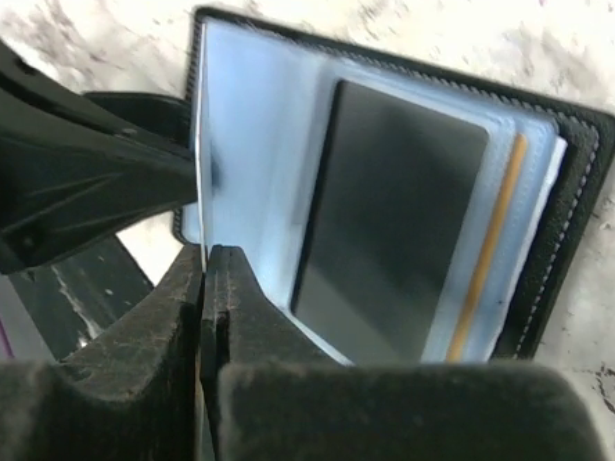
- If only the right half of the picture were blacked out, would the dark grey VIP credit card at (x=405, y=151) be mostly blacked out too?
- yes
- If the dark grey VIP credit card at (x=405, y=151) gets towed away from the middle of the image, which side goes last, right or left?
- left
- Panning which way, right or left, would be sensible if you want the card holder at (x=587, y=126) centred in the shot?
- right
